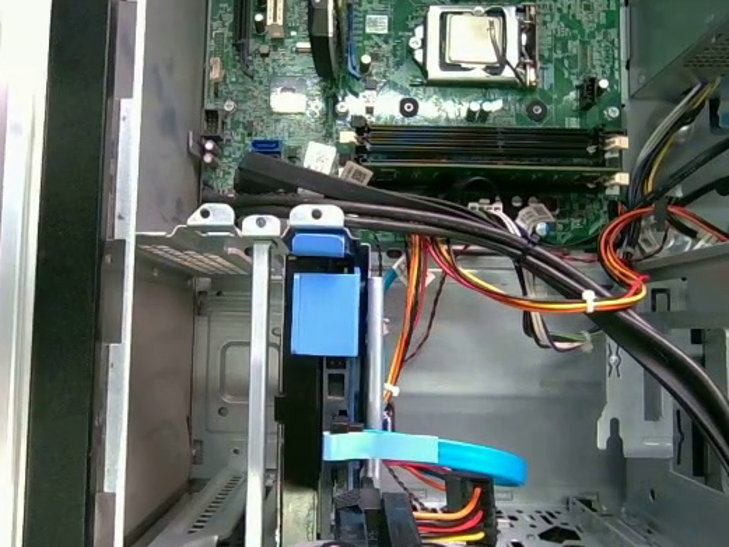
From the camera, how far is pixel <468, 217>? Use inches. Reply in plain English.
10.3 inches, roughly.
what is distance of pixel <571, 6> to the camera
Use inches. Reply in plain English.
It's 13.3 inches away.
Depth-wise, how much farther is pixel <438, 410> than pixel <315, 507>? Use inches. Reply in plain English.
Pixel <438, 410> sits 6.0 inches further back.
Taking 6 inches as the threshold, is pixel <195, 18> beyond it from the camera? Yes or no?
Yes
